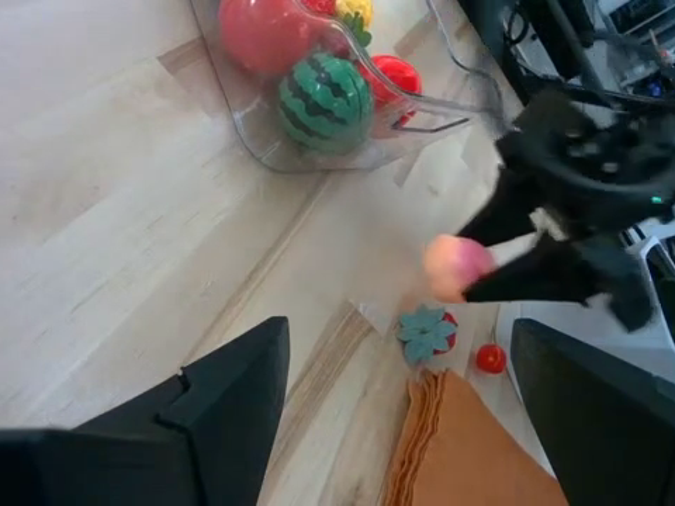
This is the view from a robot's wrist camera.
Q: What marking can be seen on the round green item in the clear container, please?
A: Dark, wavy stripes
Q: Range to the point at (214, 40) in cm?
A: 24.9
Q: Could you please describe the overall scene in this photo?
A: A wooden tabletop is seen from a gripper's camera, with a clear container of toy-like fruit at the top and a folded orange-brown cloth at the bottom. On the right, another black gripper holds a small pink and peach object above the table. Small red items and a blue-green leafy shape lie near the cloth.
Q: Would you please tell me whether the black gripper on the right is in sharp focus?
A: No, the black gripper on the right looks blurry.
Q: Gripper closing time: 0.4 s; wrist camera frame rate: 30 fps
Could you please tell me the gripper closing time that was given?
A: The gripper closing time given is 0.4 s.
